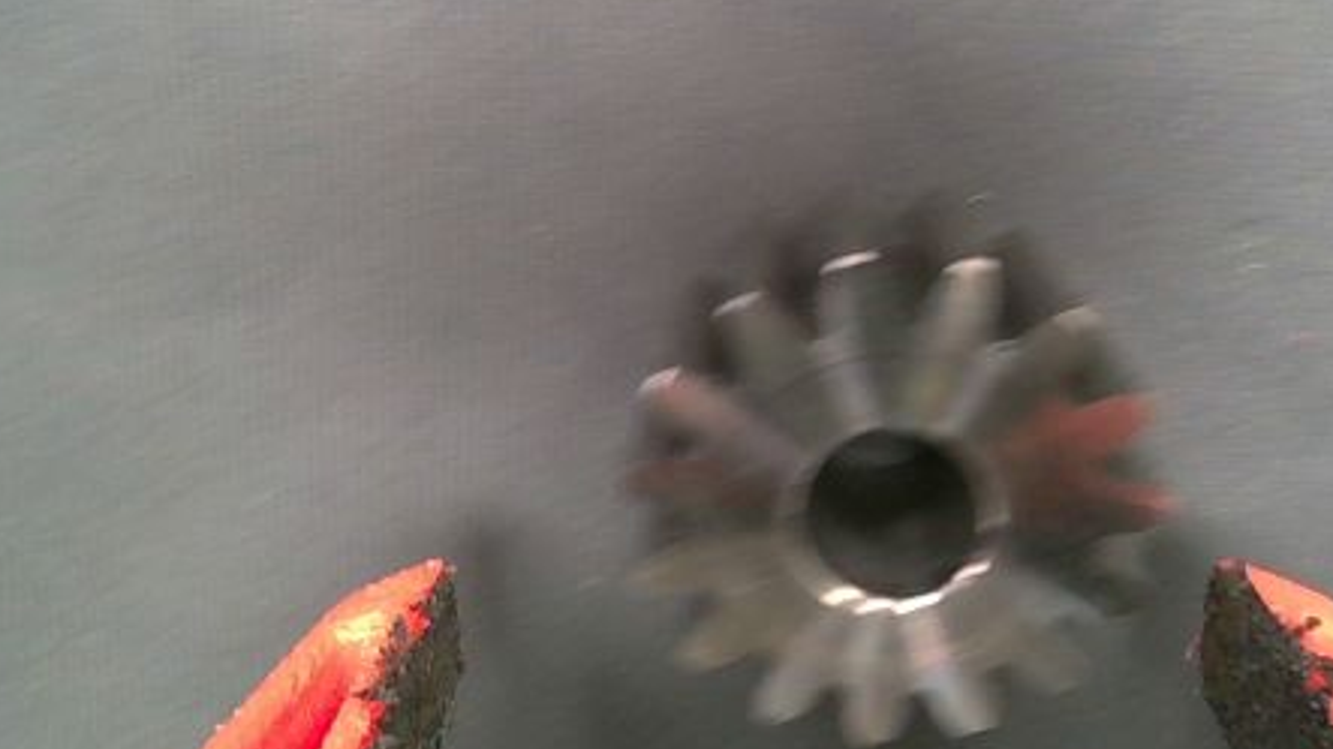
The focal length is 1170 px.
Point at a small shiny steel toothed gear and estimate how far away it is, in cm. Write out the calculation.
Position in the image: (934, 413)
Edges: (645, 497), (1169, 497)
Size in the image = 1169 - 645 = 524 px
Physical size ~ 4.0 cm
Distance from the camera = focal length * physical size / size in the image = 1170 * 4.0 / 524 = 8.9 cm
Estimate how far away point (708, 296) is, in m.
0.108
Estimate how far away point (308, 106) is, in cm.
10.5
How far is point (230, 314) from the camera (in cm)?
11.2
